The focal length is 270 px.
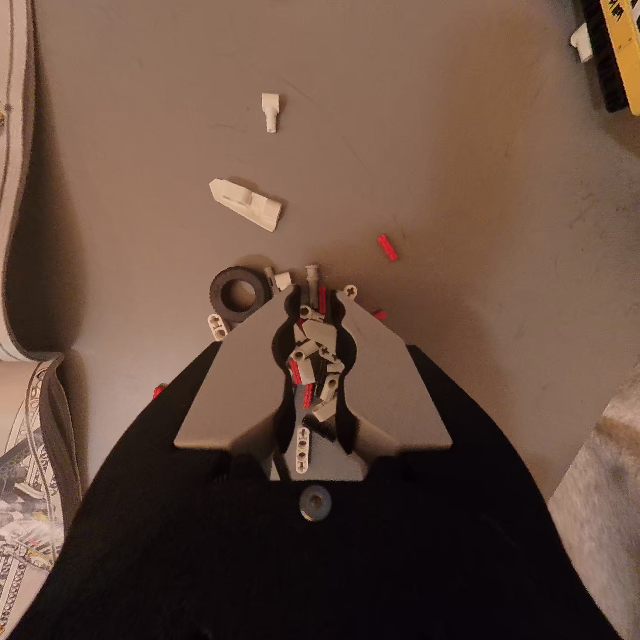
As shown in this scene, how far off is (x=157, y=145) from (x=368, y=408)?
15.9cm

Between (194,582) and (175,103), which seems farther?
(175,103)

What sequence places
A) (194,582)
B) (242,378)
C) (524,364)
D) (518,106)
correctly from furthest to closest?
(524,364) > (518,106) > (242,378) > (194,582)

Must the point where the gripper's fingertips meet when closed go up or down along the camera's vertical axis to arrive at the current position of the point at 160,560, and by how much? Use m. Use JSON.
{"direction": "down", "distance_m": 0.053}

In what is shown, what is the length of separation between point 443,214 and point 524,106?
71 millimetres

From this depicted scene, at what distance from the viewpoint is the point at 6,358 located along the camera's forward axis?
4.99 inches

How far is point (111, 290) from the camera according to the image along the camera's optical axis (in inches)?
5.68

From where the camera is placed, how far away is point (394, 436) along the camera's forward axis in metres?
0.066

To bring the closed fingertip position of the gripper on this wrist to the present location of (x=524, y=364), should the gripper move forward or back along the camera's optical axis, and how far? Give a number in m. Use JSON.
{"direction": "forward", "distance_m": 0.024}

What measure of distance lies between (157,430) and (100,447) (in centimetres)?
13.5

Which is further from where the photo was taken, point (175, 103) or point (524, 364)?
point (524, 364)

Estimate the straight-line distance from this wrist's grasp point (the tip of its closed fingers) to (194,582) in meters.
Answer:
0.126

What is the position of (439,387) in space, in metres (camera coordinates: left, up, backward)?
(-0.035, -0.020, -0.079)

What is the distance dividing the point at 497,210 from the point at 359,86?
0.337ft

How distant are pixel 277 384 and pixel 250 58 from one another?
159 mm

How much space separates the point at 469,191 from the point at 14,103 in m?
0.225

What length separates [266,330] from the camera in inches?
4.04

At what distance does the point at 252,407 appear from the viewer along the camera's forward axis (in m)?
0.073

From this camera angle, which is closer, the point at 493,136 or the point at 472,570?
the point at 472,570

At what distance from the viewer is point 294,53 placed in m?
0.134

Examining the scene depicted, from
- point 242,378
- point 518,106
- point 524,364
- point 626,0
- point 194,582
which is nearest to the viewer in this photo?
point 194,582

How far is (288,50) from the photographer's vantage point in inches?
5.25

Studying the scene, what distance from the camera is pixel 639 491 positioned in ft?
0.586

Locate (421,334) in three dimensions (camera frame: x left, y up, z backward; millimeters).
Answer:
(-63, -9, -167)

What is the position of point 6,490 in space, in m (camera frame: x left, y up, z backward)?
(0.162, -0.088, -0.139)

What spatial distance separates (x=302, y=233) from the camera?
0.149 metres

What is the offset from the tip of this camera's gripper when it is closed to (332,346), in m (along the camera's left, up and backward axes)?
(-0.008, -0.030, -0.005)
